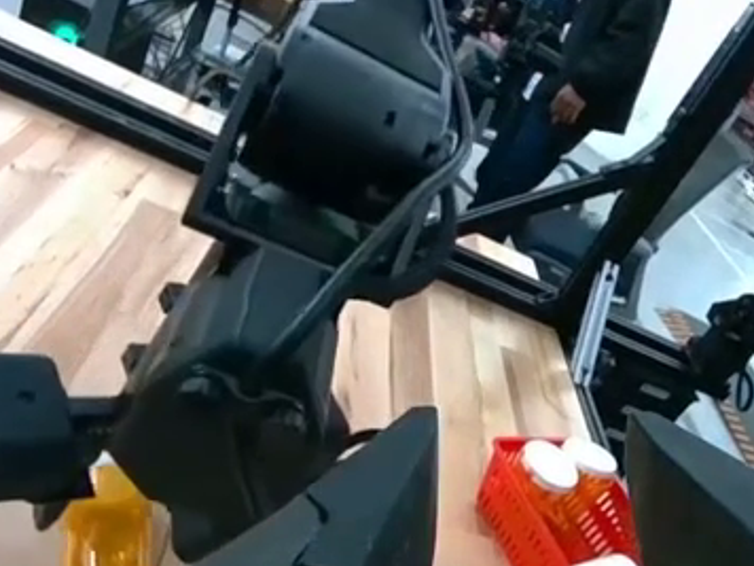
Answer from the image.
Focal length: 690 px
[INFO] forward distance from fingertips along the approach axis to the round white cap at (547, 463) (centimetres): 34
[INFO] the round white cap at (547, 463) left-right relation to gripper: right
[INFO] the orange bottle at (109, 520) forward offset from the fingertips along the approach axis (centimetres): 19
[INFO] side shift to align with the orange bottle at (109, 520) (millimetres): left: 193
